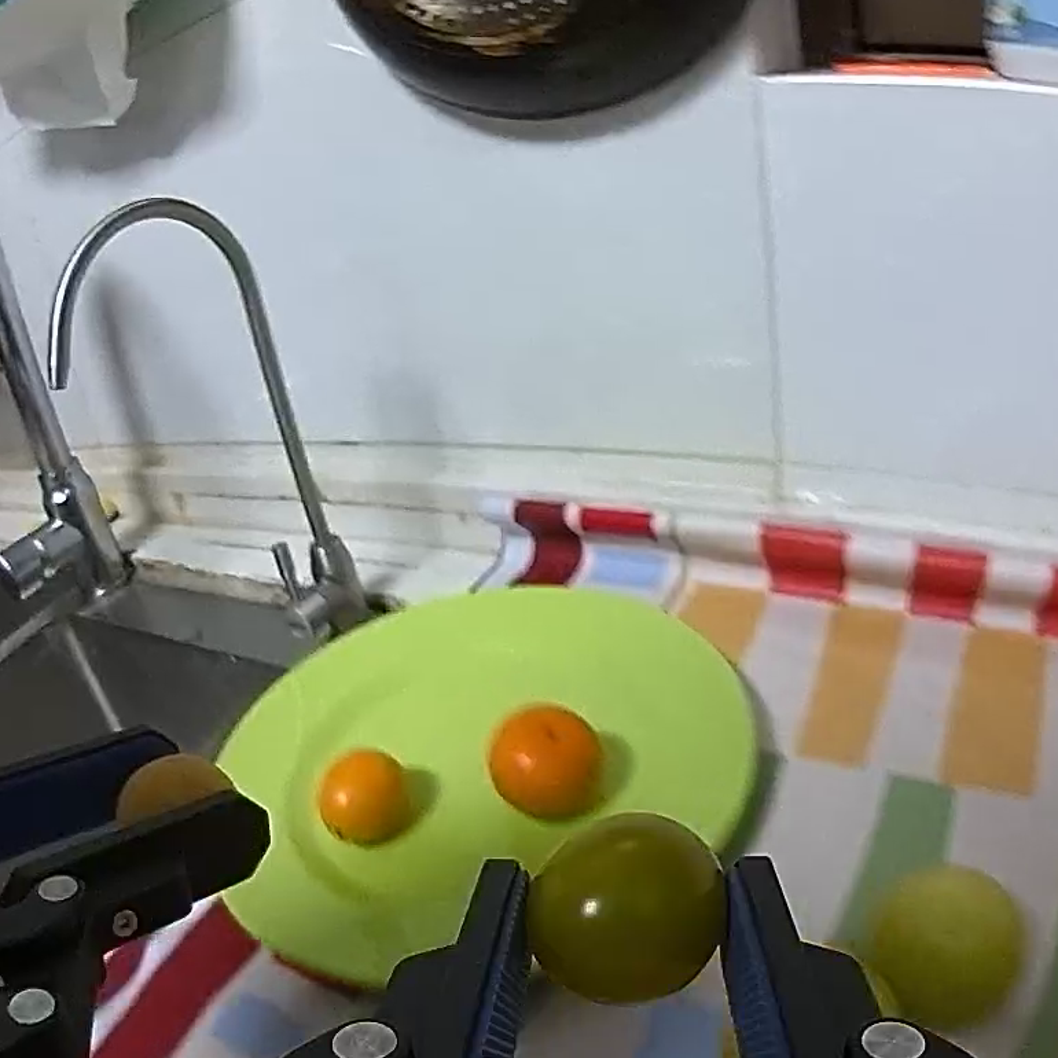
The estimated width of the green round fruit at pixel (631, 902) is 1.1 in.
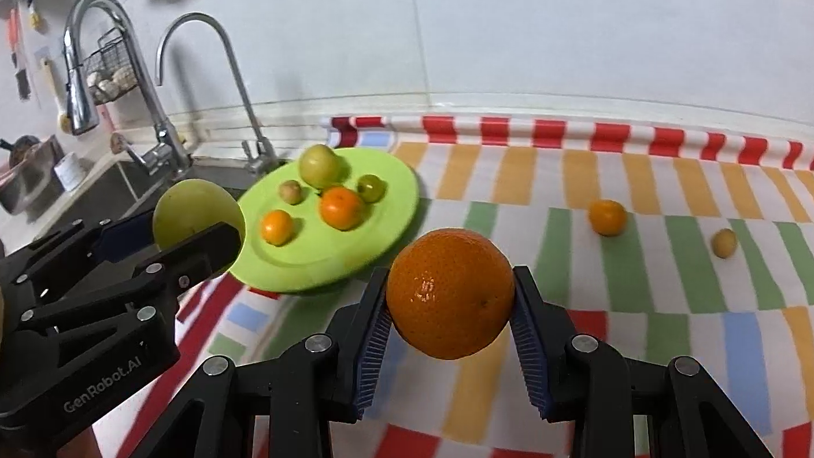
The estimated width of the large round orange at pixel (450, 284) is 1.5 in.
